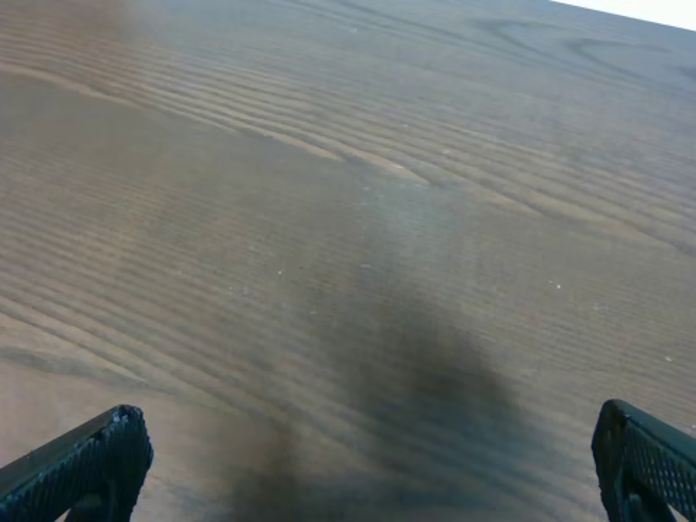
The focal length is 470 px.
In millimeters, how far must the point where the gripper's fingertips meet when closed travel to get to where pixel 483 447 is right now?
137

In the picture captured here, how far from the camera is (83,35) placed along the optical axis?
0.408m

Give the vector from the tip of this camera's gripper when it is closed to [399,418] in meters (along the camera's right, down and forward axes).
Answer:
(0.022, 0.038, 0.120)

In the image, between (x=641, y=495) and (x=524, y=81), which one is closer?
(x=641, y=495)

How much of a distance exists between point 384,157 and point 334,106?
2.67 inches

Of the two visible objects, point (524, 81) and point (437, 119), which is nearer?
point (437, 119)

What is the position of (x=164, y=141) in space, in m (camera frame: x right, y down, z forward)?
(-0.126, -0.082, 0.327)

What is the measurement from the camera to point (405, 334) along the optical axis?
0.243 metres

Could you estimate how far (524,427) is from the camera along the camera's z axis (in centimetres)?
21.5

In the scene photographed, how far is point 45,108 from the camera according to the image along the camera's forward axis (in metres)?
0.342

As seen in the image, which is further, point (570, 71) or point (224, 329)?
point (570, 71)

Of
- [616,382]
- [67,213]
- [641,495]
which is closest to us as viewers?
[641,495]

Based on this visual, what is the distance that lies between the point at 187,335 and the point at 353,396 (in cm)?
8.7

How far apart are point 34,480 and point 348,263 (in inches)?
8.15

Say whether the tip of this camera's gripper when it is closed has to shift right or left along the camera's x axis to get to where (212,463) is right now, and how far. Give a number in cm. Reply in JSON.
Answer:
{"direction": "left", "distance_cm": 5.9}

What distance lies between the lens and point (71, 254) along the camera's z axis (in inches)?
10.34

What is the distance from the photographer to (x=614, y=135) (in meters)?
0.360

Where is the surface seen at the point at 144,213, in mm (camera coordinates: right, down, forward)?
(-121, -28, 284)

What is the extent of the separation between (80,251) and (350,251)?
0.150 m

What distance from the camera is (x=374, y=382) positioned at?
22.5 cm

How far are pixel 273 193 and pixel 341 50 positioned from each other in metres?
0.189

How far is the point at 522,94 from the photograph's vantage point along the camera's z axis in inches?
15.26

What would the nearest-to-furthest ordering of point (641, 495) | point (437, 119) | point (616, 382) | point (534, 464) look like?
point (641, 495)
point (534, 464)
point (616, 382)
point (437, 119)

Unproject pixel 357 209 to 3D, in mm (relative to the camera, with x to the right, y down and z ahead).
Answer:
(6, -32, 296)

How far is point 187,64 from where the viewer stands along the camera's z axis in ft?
1.274

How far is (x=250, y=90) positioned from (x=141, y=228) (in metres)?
0.153

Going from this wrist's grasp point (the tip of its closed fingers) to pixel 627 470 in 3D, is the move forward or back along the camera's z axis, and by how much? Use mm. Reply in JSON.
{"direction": "back", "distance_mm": 19}
